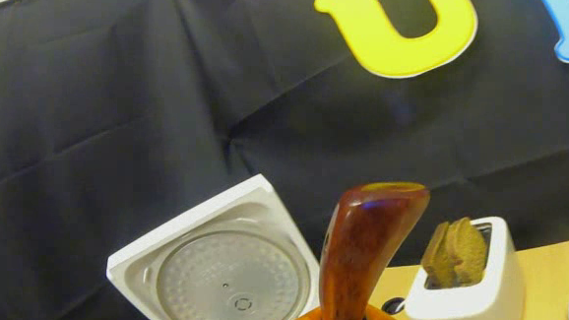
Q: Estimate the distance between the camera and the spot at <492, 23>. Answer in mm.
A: around 468mm
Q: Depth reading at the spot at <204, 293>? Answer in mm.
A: around 352mm
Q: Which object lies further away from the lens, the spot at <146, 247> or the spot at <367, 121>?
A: the spot at <367, 121>
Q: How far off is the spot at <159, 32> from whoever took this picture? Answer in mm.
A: around 1080mm
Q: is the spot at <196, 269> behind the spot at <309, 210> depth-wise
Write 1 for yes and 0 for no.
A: 0
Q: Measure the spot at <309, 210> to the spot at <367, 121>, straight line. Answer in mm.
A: around 375mm
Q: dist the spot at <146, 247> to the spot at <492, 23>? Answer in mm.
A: around 708mm
